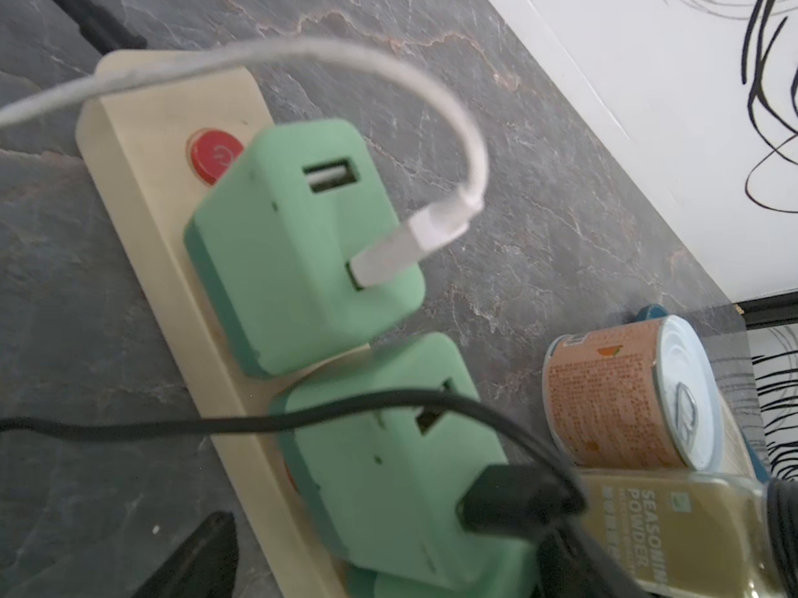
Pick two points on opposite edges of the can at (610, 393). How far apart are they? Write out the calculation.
Actual span: about 9.5 cm
Endpoints: (542, 393), (717, 393)
Apparent span = 717 - 542 = 175 px
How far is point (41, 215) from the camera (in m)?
0.116
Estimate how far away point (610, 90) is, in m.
0.398
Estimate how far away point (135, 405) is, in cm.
11.9
